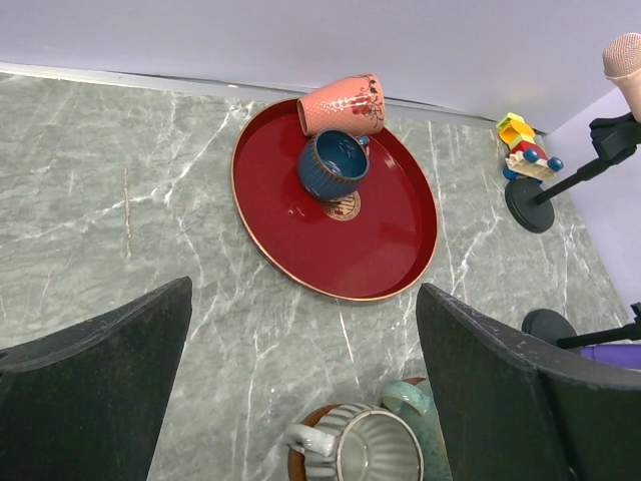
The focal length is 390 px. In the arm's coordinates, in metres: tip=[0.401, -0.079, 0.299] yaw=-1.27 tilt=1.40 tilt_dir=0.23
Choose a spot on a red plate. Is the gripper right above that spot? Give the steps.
Red plate: pixel (364, 248)
Where the gripper would land: (195, 388)
Error right in the picture ~ 0.186 m
Error up in the picture ~ 0.191 m
Picture right, in the arm's axes = (cos(yaw), sin(yaw)) = (cos(-1.27), sin(-1.27)) = (0.296, -0.955)
Picture up, in the arm's axes = (-sin(yaw), cos(yaw)) = (0.955, 0.296)
Move = error right * picture right + error up * picture up = 0.186 * (0.296, -0.955) + 0.191 * (0.955, 0.296) = (0.237, -0.121) m
Goal = tip + move = (0.401, -0.079) + (0.237, -0.121) = (0.638, -0.200) m
Distance to move = sqrt(0.237**2 + (-0.121)**2) = 0.266 m
Lined up (within 0.02 m)? 0.266 >= 0.02, so no
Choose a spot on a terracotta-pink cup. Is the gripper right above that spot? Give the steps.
Terracotta-pink cup: pixel (351, 104)
Where the gripper would land: (195, 388)
Error right in the picture ~ 0.125 m
Error up in the picture ~ 0.345 m
Picture right, in the arm's axes = (cos(yaw), sin(yaw)) = (cos(-1.27), sin(-1.27)) = (0.296, -0.955)
Picture up, in the arm's axes = (-sin(yaw), cos(yaw)) = (0.955, 0.296)
Move = error right * picture right + error up * picture up = 0.125 * (0.296, -0.955) + 0.345 * (0.955, 0.296) = (0.366, -0.017) m
Goal = tip + move = (0.401, -0.079) + (0.366, -0.017) = (0.767, -0.096) m
Distance to move = sqrt(0.366**2 + (-0.017)**2) = 0.366 m
Lined up (within 0.02 m)? 0.366 >= 0.02, so no
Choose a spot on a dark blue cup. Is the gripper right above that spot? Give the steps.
Dark blue cup: pixel (331, 149)
Where the gripper would land: (195, 388)
Error right in the picture ~ 0.117 m
Error up in the picture ~ 0.299 m
Picture right, in the arm's axes = (cos(yaw), sin(yaw)) = (cos(-1.27), sin(-1.27)) = (0.296, -0.955)
Picture up, in the arm's axes = (-sin(yaw), cos(yaw)) = (0.955, 0.296)
Move = error right * picture right + error up * picture up = 0.117 * (0.296, -0.955) + 0.299 * (0.955, 0.296) = (0.320, -0.023) m
Goal = tip + move = (0.401, -0.079) + (0.320, -0.023) = (0.721, -0.102) m
Distance to move = sqrt(0.320**2 + (-0.023)**2) = 0.321 m
Lined up (within 0.02 m)? 0.321 >= 0.02, so no
